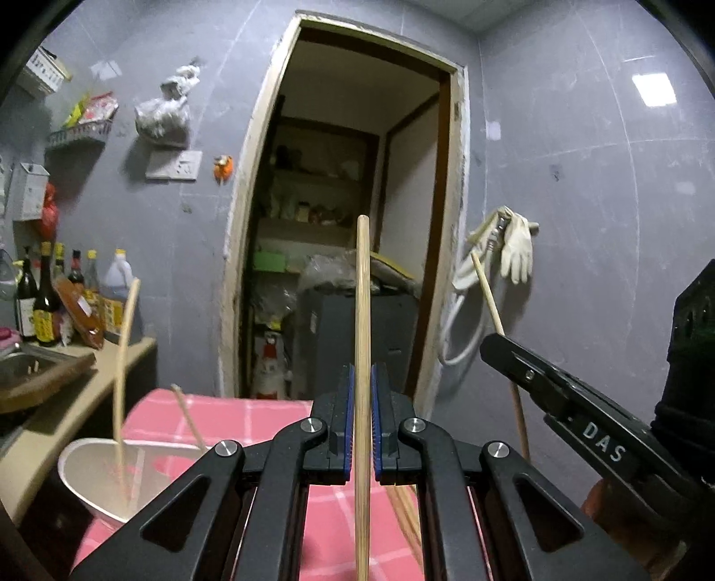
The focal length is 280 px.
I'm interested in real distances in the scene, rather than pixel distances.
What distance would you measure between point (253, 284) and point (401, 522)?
1.92m

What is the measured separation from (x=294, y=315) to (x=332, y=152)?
1330 millimetres

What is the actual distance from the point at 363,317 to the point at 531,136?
0.98m

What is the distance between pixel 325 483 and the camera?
6.7 centimetres

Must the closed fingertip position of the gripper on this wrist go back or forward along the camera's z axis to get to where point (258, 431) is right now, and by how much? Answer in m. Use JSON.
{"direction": "forward", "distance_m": 0.228}

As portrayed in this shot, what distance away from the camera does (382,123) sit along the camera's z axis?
1839 millimetres

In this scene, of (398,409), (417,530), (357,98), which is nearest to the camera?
(398,409)

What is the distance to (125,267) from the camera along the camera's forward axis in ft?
1.74

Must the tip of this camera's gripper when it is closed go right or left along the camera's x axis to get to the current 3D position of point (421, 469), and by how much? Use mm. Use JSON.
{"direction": "right", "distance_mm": 18}

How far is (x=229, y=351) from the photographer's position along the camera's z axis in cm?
74.7

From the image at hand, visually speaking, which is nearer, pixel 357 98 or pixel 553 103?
pixel 553 103

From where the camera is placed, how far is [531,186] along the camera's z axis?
70.9 cm

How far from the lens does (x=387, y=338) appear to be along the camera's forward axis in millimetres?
1339

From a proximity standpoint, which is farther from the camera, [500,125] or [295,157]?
[295,157]

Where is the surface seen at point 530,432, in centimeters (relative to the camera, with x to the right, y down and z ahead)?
(51.9, 39.6, 64.2)

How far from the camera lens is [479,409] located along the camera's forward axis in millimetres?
873

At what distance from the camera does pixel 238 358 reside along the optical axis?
792 mm

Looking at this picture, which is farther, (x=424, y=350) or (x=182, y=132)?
(x=424, y=350)

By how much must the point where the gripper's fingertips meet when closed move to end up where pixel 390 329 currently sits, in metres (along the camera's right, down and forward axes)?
(0.154, 0.100, 1.206)

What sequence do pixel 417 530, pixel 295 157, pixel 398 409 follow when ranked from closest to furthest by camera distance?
pixel 398 409
pixel 417 530
pixel 295 157

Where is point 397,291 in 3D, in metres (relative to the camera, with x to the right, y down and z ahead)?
(0.197, -0.054, 1.398)

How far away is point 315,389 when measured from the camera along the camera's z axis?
1242mm

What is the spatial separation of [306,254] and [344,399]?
2.07 metres

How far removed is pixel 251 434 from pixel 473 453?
37.1cm

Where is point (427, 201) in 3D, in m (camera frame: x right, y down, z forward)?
(0.367, -0.536, 1.375)

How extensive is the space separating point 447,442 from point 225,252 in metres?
0.76

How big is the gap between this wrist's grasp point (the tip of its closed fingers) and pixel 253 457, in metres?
0.07
